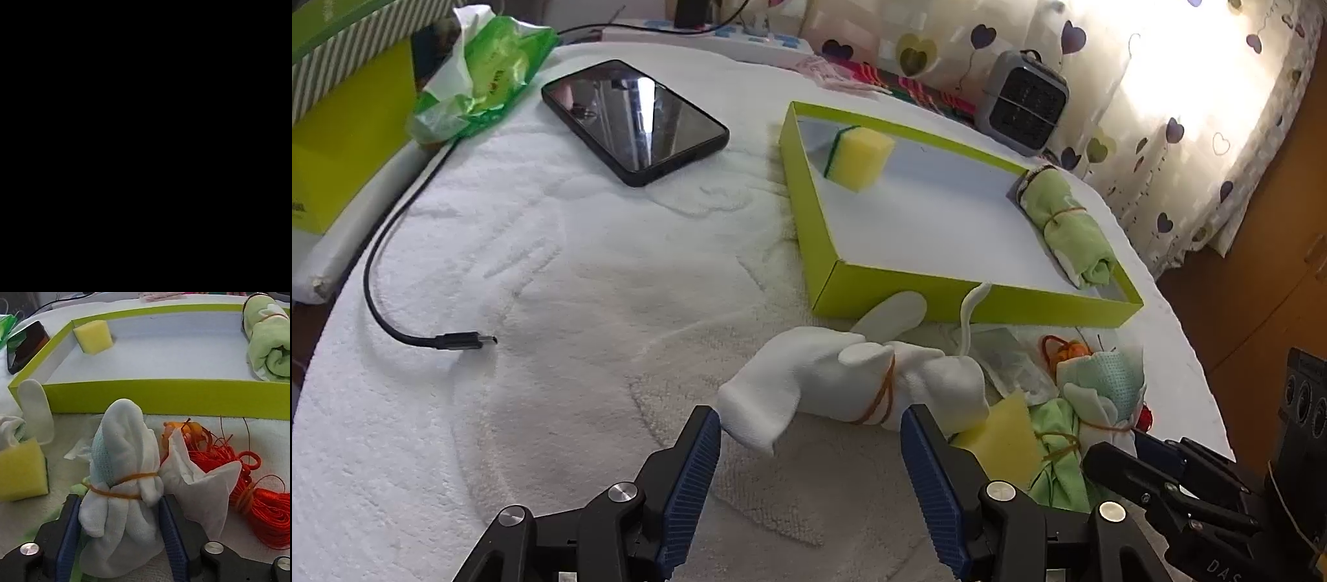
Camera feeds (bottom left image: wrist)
The actual distance between the rolled green cloth at (277, 347) and the white towel at (123, 528) is close to 0.165 m.
Along the camera's viewing axis, the white towel at (123, 528) is 0.100 m out.
In terms of distance to the camera, between the rolled green cloth at (277, 347) and the yellow sponge at (93, 337) the larger belongs to the yellow sponge.
Side to side, the width of the yellow sponge at (93, 337) is about 0.039 m.
